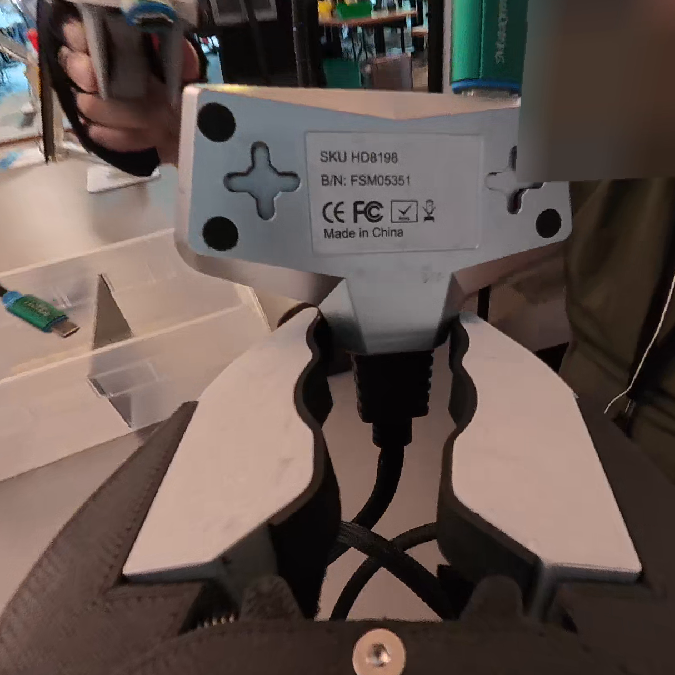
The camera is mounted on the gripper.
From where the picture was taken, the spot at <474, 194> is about 10 centimeters away.
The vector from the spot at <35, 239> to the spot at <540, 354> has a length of 97 centimeters.
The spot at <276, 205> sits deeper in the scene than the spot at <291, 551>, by 3 centimeters.
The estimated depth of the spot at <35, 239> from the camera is 97 centimeters.
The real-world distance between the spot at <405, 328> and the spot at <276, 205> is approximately 4 centimeters.
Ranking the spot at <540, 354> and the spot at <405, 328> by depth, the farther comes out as the spot at <540, 354>.
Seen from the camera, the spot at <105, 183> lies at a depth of 119 centimeters.
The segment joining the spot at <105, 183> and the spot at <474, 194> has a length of 127 centimeters.
